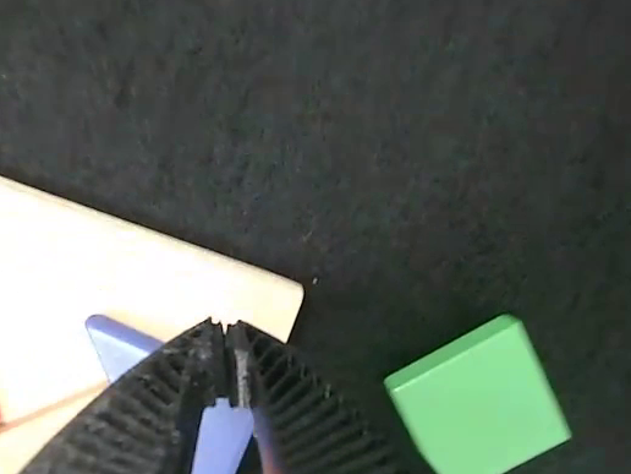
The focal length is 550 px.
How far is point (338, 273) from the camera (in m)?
0.140
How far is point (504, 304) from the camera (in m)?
0.143
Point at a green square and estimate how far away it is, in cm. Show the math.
Position in the image: (479, 398)
Opposite edges: (447, 344), (512, 468)
Size in pixels = √((512 - 447)² + (468 - 344)²) = 140 px
Actual size ≈ 3.6 cm
Distance from the camera = focal length · actual size / size in pixels = 550 · 3.6 / 140 = 14.1 cm
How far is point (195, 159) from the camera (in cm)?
13.4
